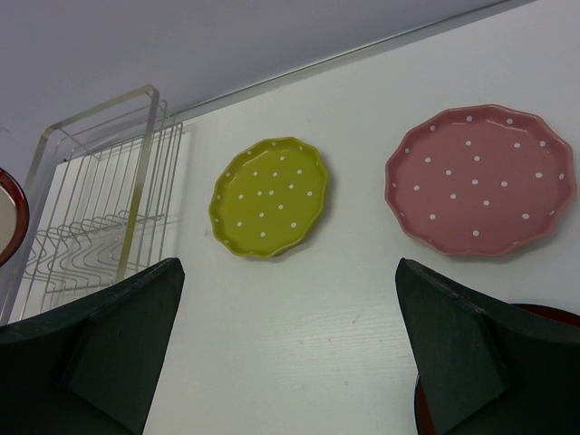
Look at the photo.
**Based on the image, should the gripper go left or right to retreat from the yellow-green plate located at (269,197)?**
right

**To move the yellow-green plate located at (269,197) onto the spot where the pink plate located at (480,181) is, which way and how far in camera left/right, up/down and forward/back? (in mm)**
right 250, then up 12, then back 123

